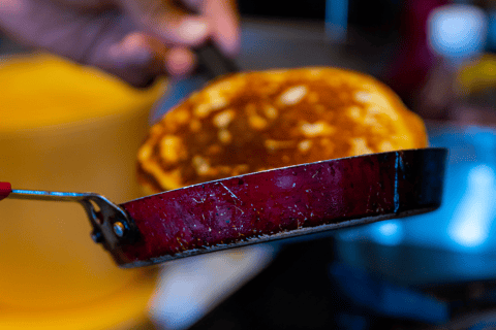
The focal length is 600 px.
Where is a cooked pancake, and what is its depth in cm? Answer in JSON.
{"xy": [275, 125], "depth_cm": 26.6}
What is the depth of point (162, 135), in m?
0.28
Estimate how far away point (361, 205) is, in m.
0.20
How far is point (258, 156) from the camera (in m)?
0.25
